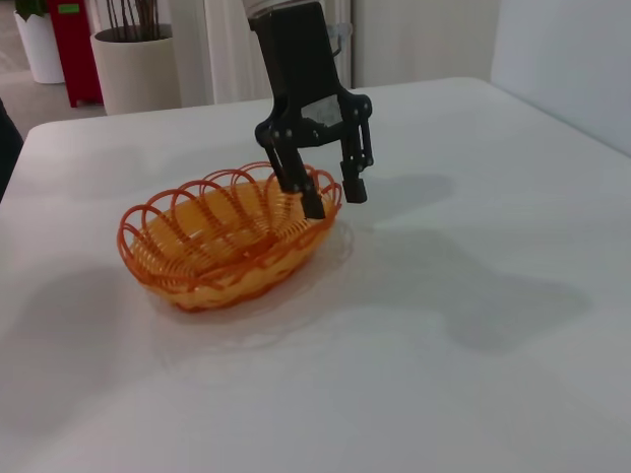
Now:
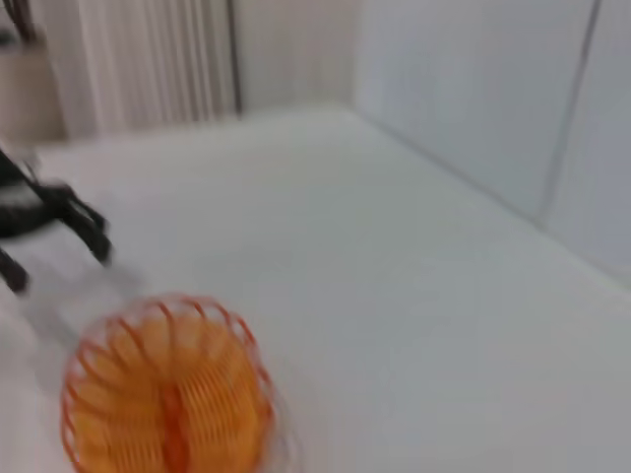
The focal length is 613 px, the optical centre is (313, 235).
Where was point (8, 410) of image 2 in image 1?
[102, 334]
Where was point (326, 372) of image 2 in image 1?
[458, 330]
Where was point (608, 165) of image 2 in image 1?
out of view
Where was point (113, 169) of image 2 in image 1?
[228, 128]
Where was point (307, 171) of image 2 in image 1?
[433, 137]
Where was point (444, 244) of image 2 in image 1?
[600, 212]
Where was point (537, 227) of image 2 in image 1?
out of view
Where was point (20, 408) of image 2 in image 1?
[115, 333]
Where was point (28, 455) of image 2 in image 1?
[118, 380]
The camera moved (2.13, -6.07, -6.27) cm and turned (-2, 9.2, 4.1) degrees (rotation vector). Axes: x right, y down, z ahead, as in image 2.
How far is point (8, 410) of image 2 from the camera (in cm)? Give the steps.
Same point in image 1: (102, 334)
Lens distortion: small
Corrected for the turn = (102, 334) rotated by (2, -9.2, -4.1) degrees = (-6, 338)
Shift in y = 338 - 410 = -72 px
Pixels from centre = 338 - 235 = 103 px
Depth = (focal length × move down - pixels from centre × move ahead) / shift = (613 × (-6.07) - 103 × (-6.27)) / (-72) = (-3720.91 - (-645.81)) / (-72) = -3075.1 / (-72) = 42.7 cm
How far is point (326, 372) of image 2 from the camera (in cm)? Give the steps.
Same point in image 1: (458, 330)
Lens distortion: small
Corrected for the turn = (458, 330) rotated by (2, -9.2, -4.1) degrees = (362, 299)
Shift in y = 299 - 372 = -73 px
Pixels from centre = 299 - 235 = 64 px
Depth = (focal length × move down - pixels from centre × move ahead) / shift = (613 × (-6.07) - 64 × (-6.27)) / (-73) = (-3720.91 - (-401.28)) / (-73) = -3319.63 / (-73) = 45.5 cm
